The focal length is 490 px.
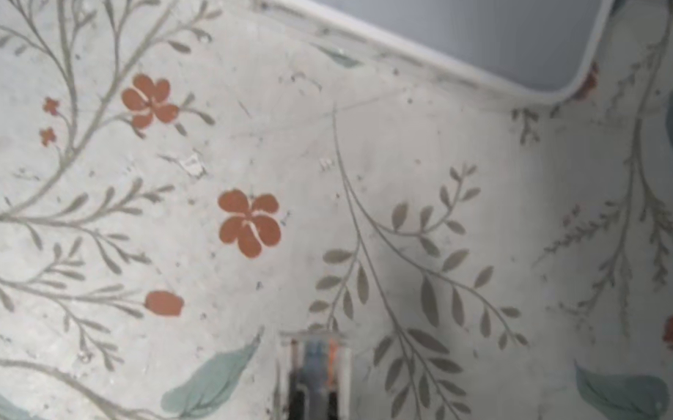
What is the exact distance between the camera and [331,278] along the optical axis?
5.10 inches

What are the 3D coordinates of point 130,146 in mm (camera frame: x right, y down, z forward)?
(-50, -14, 118)

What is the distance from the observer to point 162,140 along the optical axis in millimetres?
119

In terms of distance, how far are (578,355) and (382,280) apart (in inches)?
2.49

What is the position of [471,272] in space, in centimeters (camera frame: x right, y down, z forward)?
(3.6, 1.6, 13.7)

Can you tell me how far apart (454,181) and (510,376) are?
0.182 ft

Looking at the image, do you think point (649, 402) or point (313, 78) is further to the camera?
point (649, 402)

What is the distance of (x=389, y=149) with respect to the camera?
12.9 cm

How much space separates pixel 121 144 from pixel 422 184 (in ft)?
0.249

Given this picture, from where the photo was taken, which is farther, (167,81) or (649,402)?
(649,402)

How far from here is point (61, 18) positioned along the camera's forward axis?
0.113 metres

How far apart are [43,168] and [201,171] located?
0.037m

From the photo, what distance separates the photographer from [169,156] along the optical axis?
120 mm

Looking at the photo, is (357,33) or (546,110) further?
(546,110)

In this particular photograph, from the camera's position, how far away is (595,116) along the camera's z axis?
14.0 centimetres

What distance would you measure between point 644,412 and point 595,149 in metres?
0.076

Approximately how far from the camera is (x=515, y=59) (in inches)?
4.38

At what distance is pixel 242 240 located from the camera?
12.4 centimetres

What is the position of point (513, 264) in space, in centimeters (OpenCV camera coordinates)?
(4.8, 1.5, 13.9)

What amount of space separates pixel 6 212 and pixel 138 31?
51 mm

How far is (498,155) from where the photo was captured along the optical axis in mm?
135
